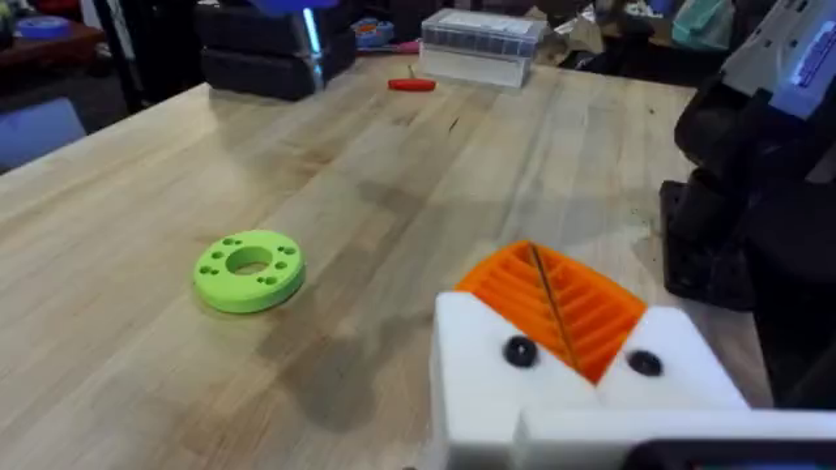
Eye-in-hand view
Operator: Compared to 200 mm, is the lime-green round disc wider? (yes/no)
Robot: no
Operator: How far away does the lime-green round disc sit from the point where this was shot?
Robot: 373 mm
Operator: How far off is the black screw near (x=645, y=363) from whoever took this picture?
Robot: 110 mm
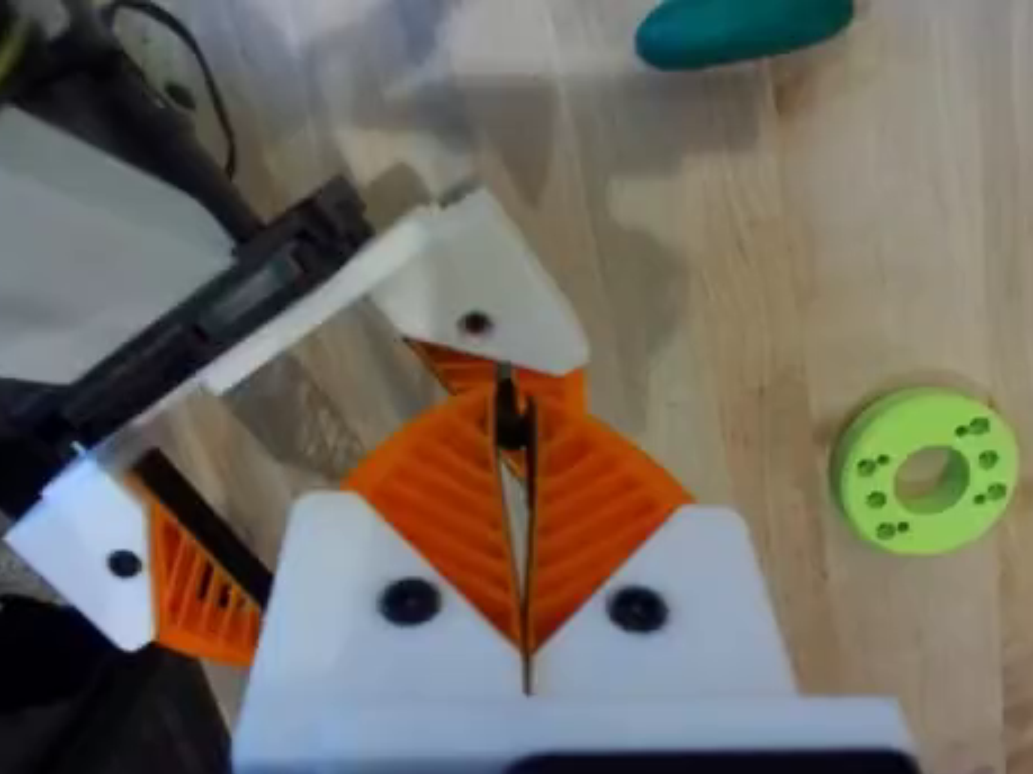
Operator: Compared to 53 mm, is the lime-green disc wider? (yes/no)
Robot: yes
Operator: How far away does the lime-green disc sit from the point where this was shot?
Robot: 402 mm
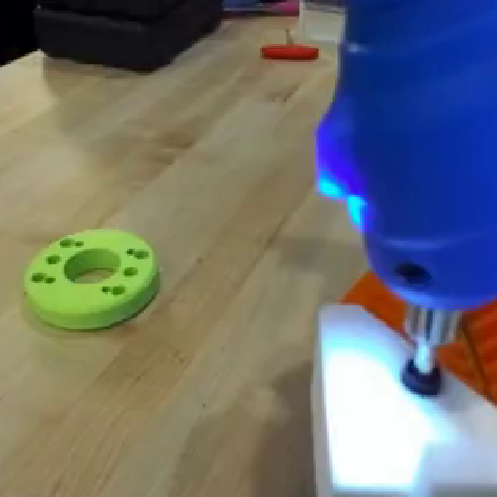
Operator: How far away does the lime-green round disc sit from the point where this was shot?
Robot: 373 mm
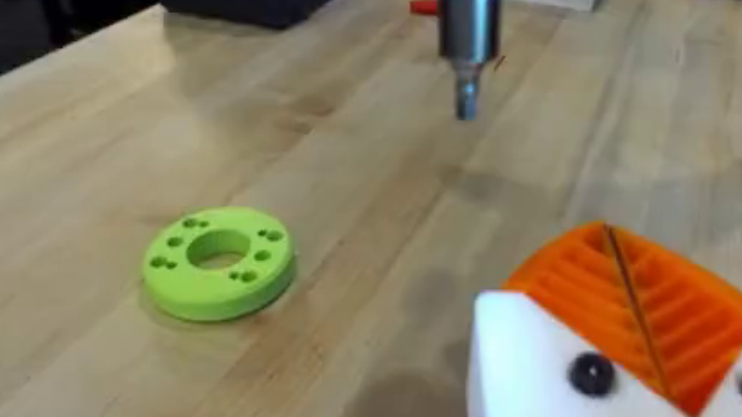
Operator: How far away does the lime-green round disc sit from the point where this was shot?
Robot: 372 mm
